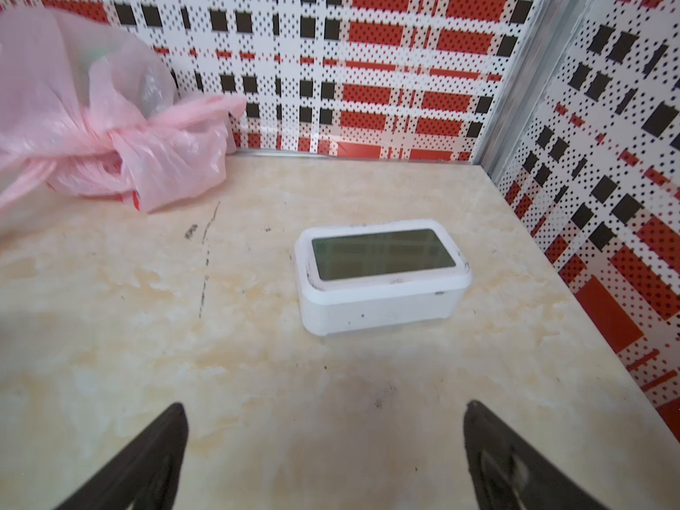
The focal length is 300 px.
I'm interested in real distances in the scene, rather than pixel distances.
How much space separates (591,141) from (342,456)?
38.2 centimetres

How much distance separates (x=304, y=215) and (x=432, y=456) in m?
0.242

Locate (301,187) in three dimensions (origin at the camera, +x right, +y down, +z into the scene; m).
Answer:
(-0.051, -0.081, 0.385)

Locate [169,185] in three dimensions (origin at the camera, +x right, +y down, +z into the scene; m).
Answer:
(-0.179, -0.068, 0.299)

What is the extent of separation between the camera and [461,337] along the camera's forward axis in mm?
260

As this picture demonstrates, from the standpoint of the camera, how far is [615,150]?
313 millimetres

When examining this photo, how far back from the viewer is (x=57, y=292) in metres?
0.232

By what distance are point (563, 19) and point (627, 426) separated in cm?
39.6

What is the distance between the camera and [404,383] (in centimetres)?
22.4

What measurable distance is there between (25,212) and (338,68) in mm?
392

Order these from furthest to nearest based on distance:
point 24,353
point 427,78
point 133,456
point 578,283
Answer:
point 427,78
point 578,283
point 24,353
point 133,456

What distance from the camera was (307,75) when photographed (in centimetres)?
39.9

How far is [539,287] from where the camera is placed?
0.316 meters

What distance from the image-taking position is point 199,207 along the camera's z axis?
33.0 cm

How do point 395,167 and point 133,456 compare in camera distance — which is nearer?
point 133,456

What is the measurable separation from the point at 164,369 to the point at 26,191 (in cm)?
21.4

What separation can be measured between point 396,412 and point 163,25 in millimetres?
464

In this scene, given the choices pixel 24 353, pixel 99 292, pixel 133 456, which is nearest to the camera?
pixel 133 456

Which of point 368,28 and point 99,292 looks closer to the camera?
point 99,292

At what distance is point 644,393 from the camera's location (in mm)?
273

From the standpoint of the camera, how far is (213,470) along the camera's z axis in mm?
170

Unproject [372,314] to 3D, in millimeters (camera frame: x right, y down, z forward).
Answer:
(25, 43, 236)

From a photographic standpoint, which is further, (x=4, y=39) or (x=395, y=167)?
(x=395, y=167)
